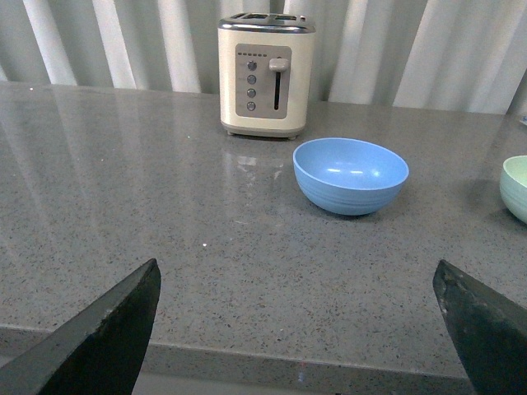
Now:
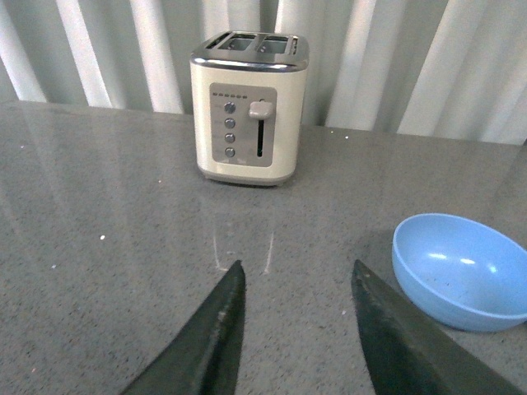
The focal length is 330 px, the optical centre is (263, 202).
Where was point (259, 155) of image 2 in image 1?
[276, 108]
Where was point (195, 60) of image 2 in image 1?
[223, 26]
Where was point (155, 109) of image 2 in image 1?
[175, 90]
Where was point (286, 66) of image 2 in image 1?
[298, 28]
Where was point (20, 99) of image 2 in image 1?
[54, 83]
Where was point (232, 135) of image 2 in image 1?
[253, 90]
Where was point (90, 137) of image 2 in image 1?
[121, 109]
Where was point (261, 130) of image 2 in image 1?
[278, 85]
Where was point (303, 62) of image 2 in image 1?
[312, 26]
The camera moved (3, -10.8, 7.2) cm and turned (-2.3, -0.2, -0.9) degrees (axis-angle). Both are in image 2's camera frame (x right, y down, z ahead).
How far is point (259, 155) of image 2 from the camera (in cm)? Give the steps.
Match in image 1: (276, 108)
Lens distortion: small
Without the rotation = (276, 108) rotated by (2.3, 0.2, 0.9) degrees = (279, 94)
Shift in y = 94 − 155 = -61 px
Pixels from centre = 94 − 202 = -108 px
Depth = (focal length × move down − pixels from centre × move ahead) ÷ shift = (330 × (-10.8) − (-108) × 7.2) ÷ (-61) = (-3564 − (-777.6)) ÷ (-61) = -2786.4 ÷ (-61) = 45.7 cm
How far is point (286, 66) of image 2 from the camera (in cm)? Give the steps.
Match in image 1: (298, 28)
Lens distortion: small
Without the rotation = (298, 28) rotated by (2.3, 0.2, 0.9) degrees = (303, 11)
Shift in y = 11 − 66 = -55 px
Pixels from centre = 11 − 202 = -191 px
Depth = (focal length × move down − pixels from centre × move ahead) ÷ shift = (330 × (-10.8) − (-191) × 7.2) ÷ (-55) = (-3564 − (-1375.2)) ÷ (-55) = -2188.8 ÷ (-55) = 39.8 cm
